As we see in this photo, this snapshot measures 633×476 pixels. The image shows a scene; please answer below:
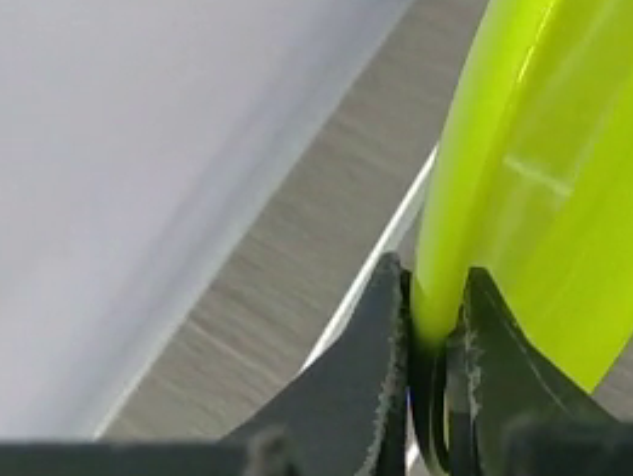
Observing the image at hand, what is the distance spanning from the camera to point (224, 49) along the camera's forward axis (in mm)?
384

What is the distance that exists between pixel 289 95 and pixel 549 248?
0.26 m

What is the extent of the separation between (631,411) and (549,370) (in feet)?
0.88

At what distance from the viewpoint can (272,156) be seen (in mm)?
437

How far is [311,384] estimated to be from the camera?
9.6cm

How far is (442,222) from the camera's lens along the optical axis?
0.371 ft

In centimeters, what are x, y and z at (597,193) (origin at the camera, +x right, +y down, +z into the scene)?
(6.2, -1.0, 20.3)

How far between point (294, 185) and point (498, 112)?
1.023 feet

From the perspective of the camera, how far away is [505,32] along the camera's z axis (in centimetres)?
10.4

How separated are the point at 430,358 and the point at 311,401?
28mm

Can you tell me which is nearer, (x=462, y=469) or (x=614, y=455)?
(x=614, y=455)

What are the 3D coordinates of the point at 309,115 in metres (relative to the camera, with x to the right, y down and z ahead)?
(-0.003, -0.057, 0.442)

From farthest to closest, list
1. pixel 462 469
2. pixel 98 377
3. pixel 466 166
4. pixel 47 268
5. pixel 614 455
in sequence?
pixel 98 377 > pixel 47 268 > pixel 466 166 > pixel 462 469 > pixel 614 455

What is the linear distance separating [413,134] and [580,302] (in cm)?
20.8

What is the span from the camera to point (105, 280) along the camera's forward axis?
0.40 meters

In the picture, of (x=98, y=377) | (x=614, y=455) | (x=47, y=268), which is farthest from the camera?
(x=98, y=377)

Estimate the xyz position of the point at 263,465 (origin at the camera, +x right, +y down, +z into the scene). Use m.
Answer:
(-0.002, 0.008, 0.037)

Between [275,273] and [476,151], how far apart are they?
30.1 cm

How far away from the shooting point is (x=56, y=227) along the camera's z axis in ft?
1.19

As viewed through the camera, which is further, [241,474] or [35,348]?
[35,348]

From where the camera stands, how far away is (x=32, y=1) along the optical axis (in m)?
0.30

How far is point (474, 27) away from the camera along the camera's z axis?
1.356 ft

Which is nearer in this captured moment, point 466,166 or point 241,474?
point 241,474
